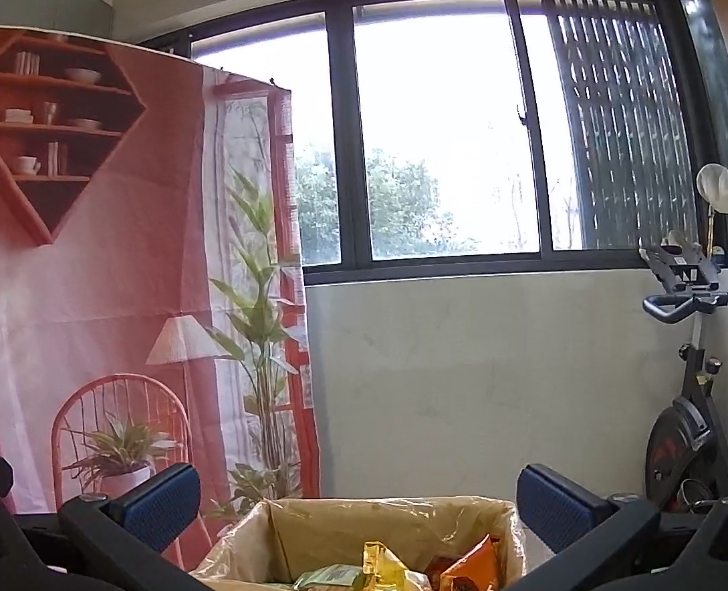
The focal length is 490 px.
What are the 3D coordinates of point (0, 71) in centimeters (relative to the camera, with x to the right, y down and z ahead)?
(-85.2, -56.4, 86.5)

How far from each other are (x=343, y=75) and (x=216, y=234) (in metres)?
1.017

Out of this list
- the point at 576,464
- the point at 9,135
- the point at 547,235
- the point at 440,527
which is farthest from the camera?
the point at 547,235

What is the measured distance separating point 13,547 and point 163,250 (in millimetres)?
1288

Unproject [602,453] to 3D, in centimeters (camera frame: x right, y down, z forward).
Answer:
(90.8, 57.6, 166.6)

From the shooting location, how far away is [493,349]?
1751 millimetres

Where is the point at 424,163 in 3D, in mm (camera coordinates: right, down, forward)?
(243, -533, 1948)

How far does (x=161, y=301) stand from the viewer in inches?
48.45

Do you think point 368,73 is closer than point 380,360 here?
No

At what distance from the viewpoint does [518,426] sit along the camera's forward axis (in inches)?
68.11

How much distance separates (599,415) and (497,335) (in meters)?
0.501

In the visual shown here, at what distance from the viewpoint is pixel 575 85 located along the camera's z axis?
1.854 meters

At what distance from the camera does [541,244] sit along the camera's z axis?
184.6 centimetres

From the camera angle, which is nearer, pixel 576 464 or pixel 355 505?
pixel 355 505

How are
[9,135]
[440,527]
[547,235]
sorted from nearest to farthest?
1. [440,527]
2. [9,135]
3. [547,235]

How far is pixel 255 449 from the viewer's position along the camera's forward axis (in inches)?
56.89

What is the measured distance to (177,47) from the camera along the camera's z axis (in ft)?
6.895

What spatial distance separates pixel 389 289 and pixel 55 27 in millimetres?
1815

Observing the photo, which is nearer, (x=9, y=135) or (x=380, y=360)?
(x=9, y=135)

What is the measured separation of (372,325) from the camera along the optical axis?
182.9cm

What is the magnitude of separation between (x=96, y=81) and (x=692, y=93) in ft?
7.134

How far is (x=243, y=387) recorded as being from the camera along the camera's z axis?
1.433 meters

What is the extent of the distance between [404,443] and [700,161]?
1.689 metres
